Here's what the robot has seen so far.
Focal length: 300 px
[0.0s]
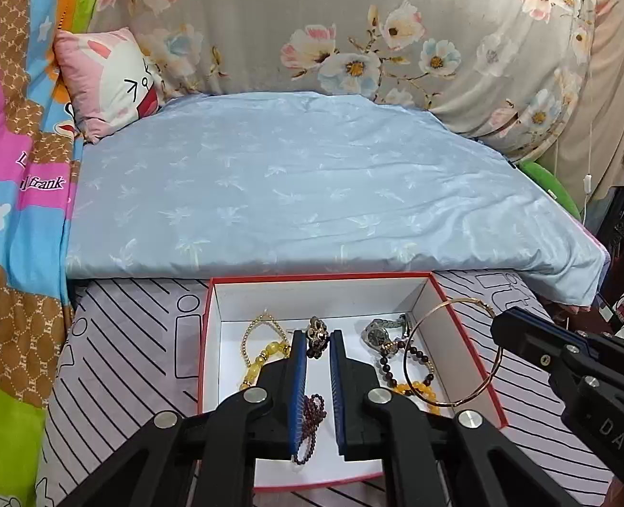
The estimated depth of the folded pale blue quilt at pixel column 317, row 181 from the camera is 49.1 centimeters.
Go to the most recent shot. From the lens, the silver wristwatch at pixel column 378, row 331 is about 28.8 centimeters away.
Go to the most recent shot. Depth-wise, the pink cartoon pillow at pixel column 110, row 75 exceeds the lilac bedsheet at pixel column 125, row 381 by 31.0 centimeters.
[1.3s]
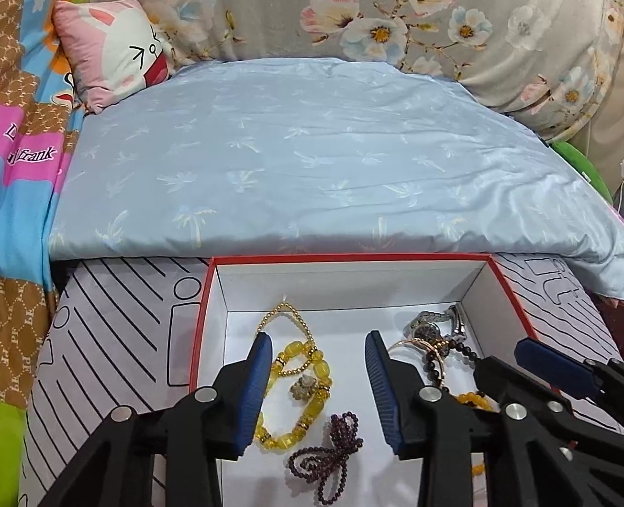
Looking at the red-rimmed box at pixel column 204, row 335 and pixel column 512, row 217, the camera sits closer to the red-rimmed box at pixel column 204, row 335.
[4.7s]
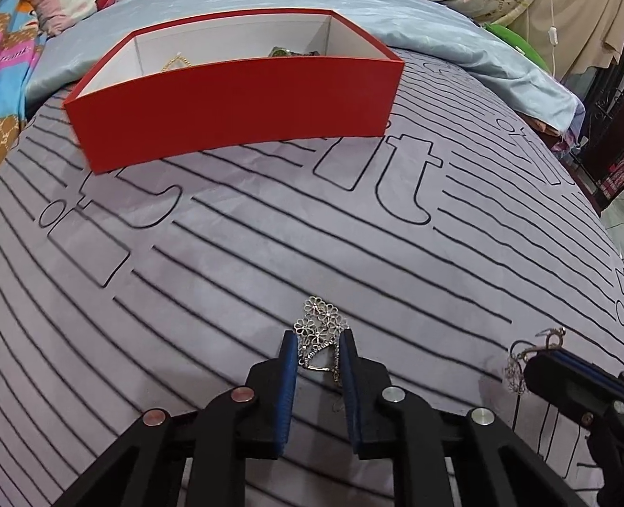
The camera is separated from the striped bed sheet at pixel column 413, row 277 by 15.3 centimeters.
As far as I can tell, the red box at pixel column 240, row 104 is 16.5 centimeters from the camera.
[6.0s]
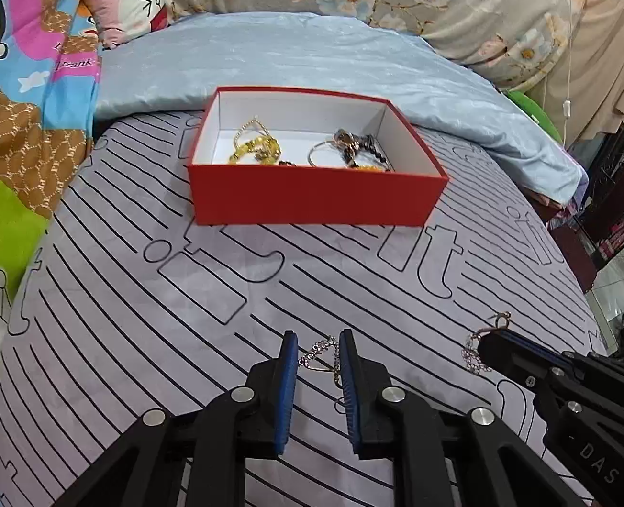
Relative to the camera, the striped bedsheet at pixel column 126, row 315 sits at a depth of 18.8 centimeters.
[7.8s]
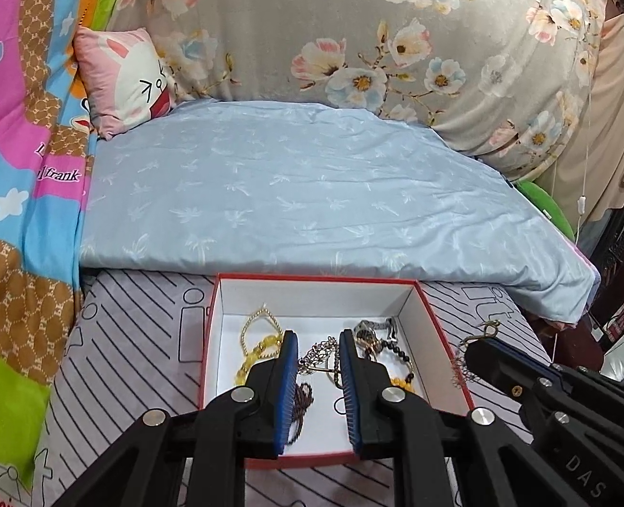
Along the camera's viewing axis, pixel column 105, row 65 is 50.8 centimeters out.
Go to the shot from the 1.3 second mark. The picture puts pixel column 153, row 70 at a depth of 62.5 centimeters.
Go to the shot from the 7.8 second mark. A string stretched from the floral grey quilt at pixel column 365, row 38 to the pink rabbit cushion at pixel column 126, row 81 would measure 76.5 centimeters.
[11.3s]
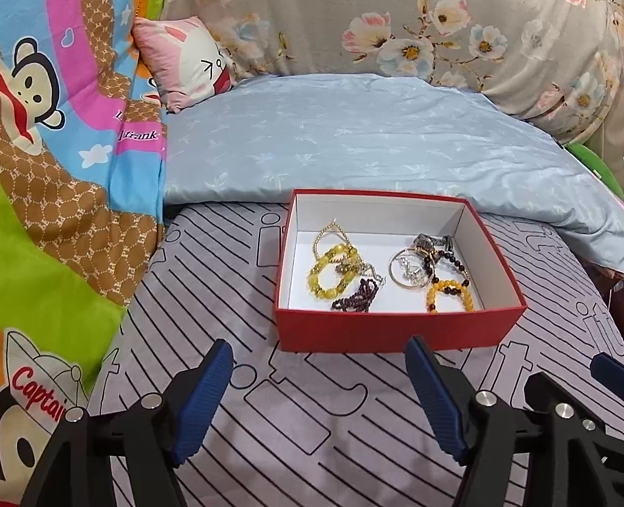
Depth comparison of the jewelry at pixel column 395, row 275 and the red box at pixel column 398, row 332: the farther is the jewelry.
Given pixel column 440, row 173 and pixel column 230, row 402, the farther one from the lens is pixel column 440, row 173.
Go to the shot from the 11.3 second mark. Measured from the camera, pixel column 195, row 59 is 71.5 centimeters away.
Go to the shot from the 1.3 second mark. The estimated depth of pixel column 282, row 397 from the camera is 19.0 centimeters.
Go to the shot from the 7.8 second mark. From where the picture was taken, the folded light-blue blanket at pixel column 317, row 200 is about 50.3 centimeters away.
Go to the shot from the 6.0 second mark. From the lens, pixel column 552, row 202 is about 52.1 centimeters away.
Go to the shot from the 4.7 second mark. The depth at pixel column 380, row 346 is 13.2 centimeters.
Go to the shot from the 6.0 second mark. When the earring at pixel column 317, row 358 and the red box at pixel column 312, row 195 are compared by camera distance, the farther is the red box.
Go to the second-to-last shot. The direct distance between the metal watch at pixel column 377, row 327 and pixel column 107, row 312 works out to 33.3 centimeters.
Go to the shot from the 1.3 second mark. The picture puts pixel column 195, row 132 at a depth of 40.2 centimeters.
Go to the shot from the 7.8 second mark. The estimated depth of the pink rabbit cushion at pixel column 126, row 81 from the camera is 58.1 centimeters.
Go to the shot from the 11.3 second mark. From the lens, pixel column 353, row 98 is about 81.5 centimeters away.
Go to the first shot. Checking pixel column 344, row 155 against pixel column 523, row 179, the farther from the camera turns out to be pixel column 523, row 179.
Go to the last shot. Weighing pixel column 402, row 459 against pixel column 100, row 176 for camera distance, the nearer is pixel column 402, row 459.
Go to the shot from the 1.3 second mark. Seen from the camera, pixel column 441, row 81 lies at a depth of 83.5 centimeters.
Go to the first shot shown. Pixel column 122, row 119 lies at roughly 62.5 centimeters from the camera.
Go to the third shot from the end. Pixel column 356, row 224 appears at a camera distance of 28.0 centimeters.
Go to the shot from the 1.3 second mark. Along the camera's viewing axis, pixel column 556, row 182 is 48.8 centimeters out.
